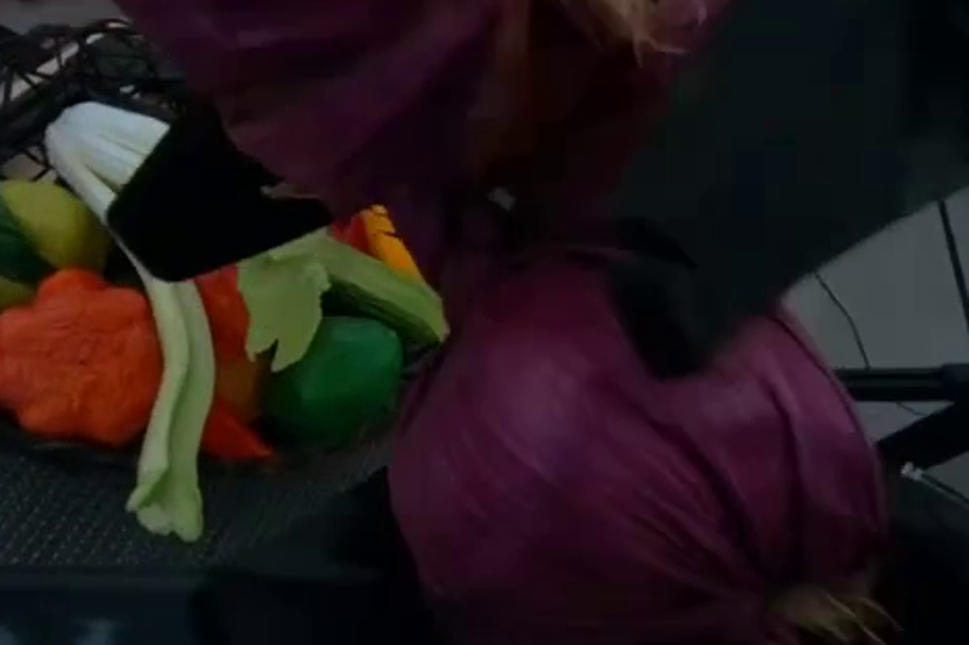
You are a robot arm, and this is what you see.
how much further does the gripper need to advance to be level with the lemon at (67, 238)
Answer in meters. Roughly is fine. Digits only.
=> 0.25
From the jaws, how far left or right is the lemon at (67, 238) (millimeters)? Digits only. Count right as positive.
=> -280
